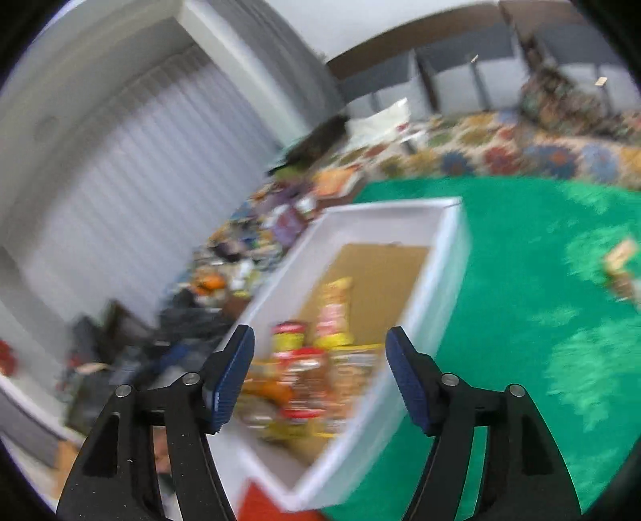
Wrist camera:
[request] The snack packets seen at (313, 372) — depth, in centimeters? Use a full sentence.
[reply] The depth of the snack packets seen at (313, 372) is 37.3 cm.
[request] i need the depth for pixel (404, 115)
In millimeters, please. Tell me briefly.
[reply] Pixel (404, 115) has a depth from the camera of 1059 mm.
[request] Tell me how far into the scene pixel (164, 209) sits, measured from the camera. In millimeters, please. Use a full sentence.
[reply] In this image, the depth of pixel (164, 209) is roughly 2384 mm.
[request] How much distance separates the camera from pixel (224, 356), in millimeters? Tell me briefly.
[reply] Along the camera's viewing axis, pixel (224, 356) is 89 mm out.
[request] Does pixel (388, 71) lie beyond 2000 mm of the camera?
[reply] nope
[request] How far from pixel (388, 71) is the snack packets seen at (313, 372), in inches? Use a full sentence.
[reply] The direct distance between the snack packets seen at (313, 372) and pixel (388, 71) works out to 58.5 in.
